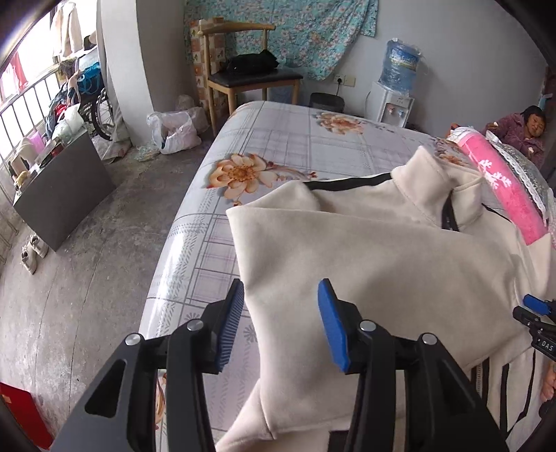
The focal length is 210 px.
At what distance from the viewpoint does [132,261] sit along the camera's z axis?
2.271 feet

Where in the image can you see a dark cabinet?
(66, 188)

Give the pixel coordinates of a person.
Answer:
[528,131]

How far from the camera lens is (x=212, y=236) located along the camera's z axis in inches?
7.86

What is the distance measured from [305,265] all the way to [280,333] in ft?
0.192

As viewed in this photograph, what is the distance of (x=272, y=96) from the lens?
1285mm

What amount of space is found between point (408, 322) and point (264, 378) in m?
0.123

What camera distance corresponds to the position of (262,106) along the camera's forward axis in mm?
394

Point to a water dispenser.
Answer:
(395,93)

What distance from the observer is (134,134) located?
1.075m

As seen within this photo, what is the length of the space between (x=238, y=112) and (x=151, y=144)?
1055 millimetres

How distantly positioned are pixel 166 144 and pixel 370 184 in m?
1.162

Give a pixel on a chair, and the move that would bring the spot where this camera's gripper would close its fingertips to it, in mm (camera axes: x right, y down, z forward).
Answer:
[249,73], offset (-135, -795, 663)

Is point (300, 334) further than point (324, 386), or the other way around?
point (300, 334)

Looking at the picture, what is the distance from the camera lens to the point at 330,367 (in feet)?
0.388

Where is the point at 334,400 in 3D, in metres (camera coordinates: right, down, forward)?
(0.037, 0.108, 0.104)

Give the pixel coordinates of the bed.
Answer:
(263, 139)

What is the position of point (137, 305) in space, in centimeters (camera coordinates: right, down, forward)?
(-49.2, 24.7, 59.7)

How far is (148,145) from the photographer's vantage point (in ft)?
3.610

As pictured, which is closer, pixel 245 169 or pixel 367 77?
pixel 245 169

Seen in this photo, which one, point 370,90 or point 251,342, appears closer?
point 251,342

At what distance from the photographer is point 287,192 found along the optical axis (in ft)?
0.696
